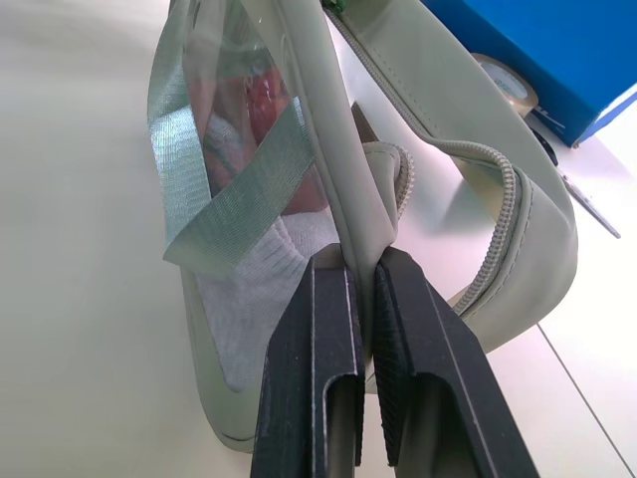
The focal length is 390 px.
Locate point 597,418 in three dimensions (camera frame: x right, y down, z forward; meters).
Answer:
(0.190, 0.120, 0.259)

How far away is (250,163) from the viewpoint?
116mm

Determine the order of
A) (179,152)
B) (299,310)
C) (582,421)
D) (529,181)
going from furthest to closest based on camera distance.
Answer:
(582,421)
(179,152)
(529,181)
(299,310)

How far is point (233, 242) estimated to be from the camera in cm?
13.6

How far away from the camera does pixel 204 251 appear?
0.141 metres

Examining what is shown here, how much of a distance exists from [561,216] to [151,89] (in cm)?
18.8

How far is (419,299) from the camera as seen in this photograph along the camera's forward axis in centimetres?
6.8

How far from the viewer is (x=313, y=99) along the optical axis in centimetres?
8.6

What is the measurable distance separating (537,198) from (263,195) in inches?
2.95

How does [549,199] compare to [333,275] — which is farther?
[549,199]

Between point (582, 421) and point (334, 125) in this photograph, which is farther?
point (582, 421)

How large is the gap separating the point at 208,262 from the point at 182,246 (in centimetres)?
1.1

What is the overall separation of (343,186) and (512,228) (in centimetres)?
4.6

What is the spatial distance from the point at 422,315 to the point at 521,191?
0.174 feet

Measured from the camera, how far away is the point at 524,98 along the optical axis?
436 millimetres

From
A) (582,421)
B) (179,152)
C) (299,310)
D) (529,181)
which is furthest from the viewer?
(582,421)

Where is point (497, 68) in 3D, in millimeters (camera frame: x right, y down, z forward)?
(210, -195, 445)

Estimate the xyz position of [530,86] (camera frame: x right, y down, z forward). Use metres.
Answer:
(0.252, -0.178, 0.453)

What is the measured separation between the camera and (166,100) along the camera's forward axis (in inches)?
7.43

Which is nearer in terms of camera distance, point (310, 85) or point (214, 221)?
point (310, 85)

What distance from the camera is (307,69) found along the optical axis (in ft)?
0.286

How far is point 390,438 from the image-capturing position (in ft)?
0.222

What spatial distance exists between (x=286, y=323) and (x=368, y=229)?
26 millimetres
